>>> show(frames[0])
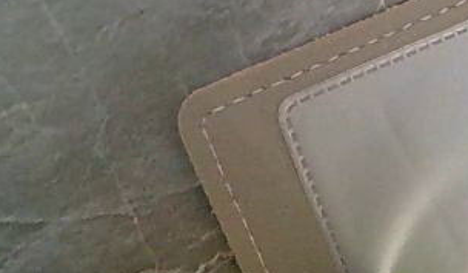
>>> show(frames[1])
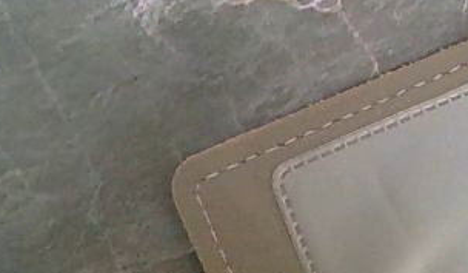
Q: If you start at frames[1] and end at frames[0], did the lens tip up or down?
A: down
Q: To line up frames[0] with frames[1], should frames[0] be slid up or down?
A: down
